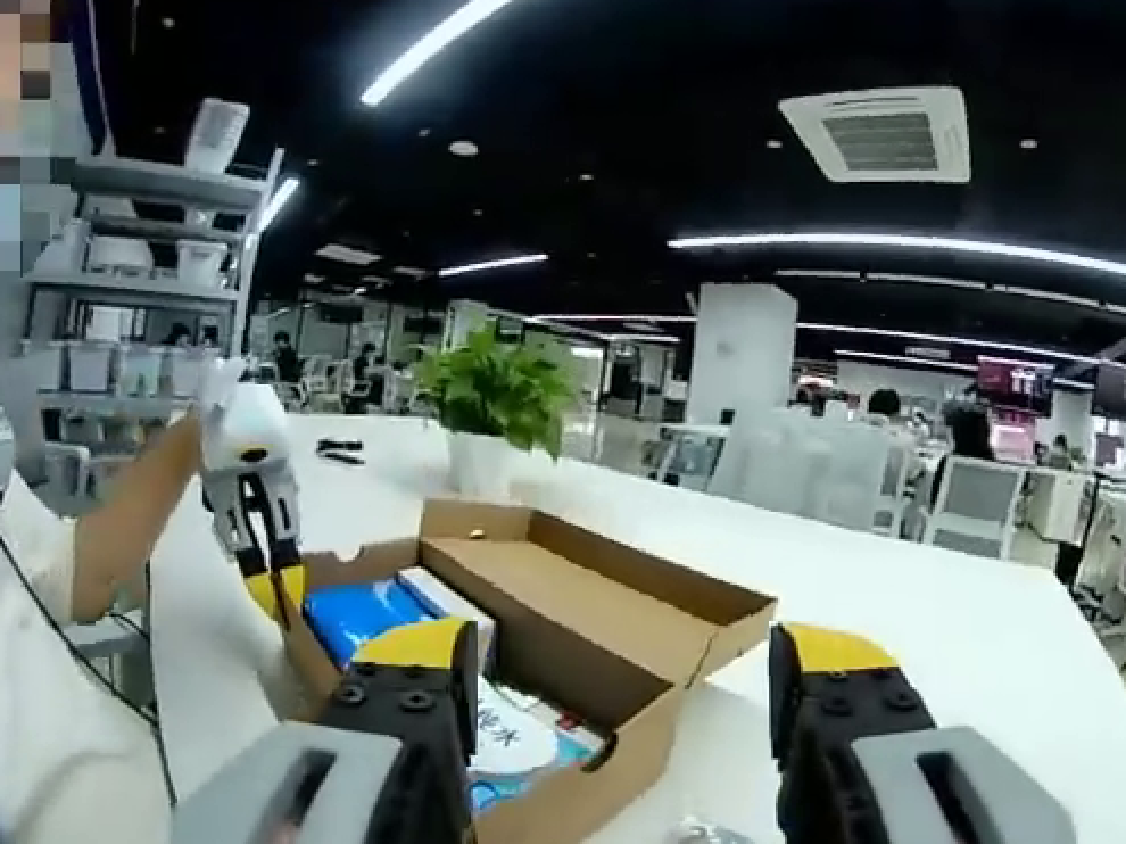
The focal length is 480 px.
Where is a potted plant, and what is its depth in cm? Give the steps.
Location: (501, 401)
Endpoints: (449, 434), (568, 377)
Apparent span = sqrt((568 - 449)^2 + (434 - 377)^2) = 132 px
Real span ≈ 26.6 cm
Depth = focal length * real span / apparent span = 480 * 26.6 / 132 = 96.7 cm
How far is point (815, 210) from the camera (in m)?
3.310
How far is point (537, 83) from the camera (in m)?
2.301
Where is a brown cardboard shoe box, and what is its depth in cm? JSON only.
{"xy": [610, 629], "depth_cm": 32.4}
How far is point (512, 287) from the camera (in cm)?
542.9
